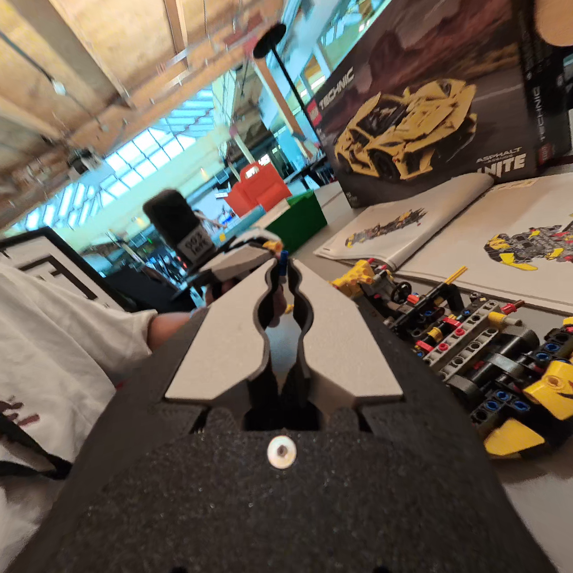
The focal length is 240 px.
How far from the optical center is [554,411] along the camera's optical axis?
110 mm

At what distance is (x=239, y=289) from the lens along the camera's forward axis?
10.6 centimetres

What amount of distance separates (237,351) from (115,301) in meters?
0.782

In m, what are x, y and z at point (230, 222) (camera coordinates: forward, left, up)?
(4.013, 0.939, 1.073)

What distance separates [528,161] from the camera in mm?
289

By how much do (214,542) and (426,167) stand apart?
49.4 centimetres

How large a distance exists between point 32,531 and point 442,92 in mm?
618

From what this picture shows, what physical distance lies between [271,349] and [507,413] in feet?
0.854

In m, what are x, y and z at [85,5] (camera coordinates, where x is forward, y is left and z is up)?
(2.645, 2.208, 3.094)

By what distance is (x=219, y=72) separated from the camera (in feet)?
14.609

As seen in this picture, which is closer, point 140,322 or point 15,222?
point 140,322

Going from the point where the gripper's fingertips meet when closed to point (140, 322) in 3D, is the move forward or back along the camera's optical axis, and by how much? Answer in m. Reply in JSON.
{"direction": "forward", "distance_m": 0.278}

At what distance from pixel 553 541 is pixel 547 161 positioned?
381 millimetres

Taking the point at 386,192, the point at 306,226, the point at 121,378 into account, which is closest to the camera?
the point at 121,378

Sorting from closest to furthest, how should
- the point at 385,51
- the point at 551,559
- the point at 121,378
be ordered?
the point at 551,559
the point at 385,51
the point at 121,378

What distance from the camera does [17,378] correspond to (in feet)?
0.808

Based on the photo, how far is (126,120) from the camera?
427.3cm

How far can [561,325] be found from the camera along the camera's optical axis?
0.161 m

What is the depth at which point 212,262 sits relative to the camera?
234 millimetres

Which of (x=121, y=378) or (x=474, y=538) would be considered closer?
(x=474, y=538)

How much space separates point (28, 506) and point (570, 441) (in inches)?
14.95

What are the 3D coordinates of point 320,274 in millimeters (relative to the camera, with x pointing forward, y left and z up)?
(448, -63, 23)

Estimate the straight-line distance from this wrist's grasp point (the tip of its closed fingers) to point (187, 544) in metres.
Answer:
0.128

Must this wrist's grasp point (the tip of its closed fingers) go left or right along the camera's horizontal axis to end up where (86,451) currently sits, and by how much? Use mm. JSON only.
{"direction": "left", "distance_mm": 43}

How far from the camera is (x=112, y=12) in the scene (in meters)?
2.889

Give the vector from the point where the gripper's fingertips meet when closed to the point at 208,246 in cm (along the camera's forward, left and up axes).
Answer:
(15.2, 9.8, 3.6)
